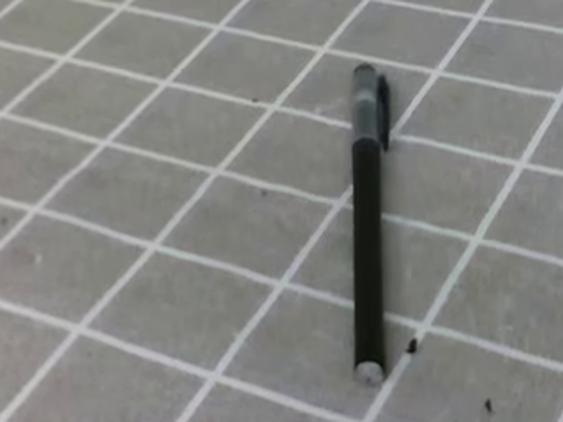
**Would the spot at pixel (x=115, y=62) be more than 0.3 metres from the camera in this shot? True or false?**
True

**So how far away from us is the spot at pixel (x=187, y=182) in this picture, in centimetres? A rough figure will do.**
36

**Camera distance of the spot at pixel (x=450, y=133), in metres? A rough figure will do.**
0.36

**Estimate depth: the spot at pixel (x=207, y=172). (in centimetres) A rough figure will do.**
36

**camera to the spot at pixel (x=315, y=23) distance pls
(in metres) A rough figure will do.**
0.42

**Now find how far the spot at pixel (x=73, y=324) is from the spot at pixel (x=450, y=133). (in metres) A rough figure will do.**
0.14

